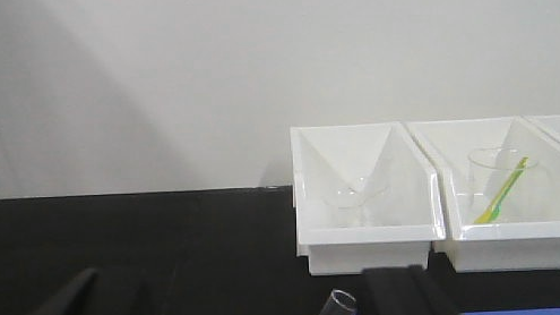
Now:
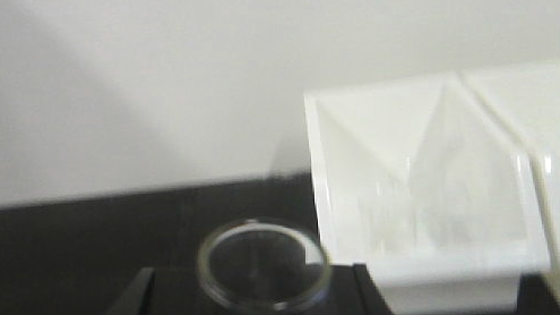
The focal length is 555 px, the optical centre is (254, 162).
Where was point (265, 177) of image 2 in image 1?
[255, 187]
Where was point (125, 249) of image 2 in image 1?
[147, 230]
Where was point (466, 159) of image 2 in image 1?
[401, 175]
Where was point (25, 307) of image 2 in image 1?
[74, 263]
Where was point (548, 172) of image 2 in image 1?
[450, 184]
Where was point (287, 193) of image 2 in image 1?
[272, 197]
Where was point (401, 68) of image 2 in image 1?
[363, 112]
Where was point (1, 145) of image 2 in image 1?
[52, 148]
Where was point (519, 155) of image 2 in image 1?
[432, 172]
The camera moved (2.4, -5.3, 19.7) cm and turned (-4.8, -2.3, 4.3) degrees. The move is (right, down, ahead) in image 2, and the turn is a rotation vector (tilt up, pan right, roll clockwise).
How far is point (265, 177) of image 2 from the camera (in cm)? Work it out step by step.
Match in image 1: (255, 187)
Lens distortion: small
With the camera's turn undone = (255, 187) rotated by (4.8, 2.3, -4.3) degrees = (277, 140)
Disparity in y = 140 - 177 = -37 px
Pixels from centre = 140 - 162 = -22 px
Depth = (focal length * move down - pixels from centre * move ahead) / disparity = (555 * (-5.3) - (-22) * 19.7) / (-37) = (-2941.5 - (-433.4)) / (-37) = -2508.1 / (-37) = 67.8 cm
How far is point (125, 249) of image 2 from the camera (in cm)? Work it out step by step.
Match in image 1: (147, 230)
Lens distortion: small
With the camera's turn undone = (147, 230) rotated by (4.8, 2.3, -4.3) degrees = (174, 190)
Disparity in y = 190 - 249 = -59 px
Pixels from centre = 190 - 162 = 28 px
Depth = (focal length * move down - pixels from centre * move ahead) / disparity = (555 * (-5.3) - 28 * 19.7) / (-59) = (-2941.5 - 551.6) / (-59) = -3493.1 / (-59) = 59.2 cm
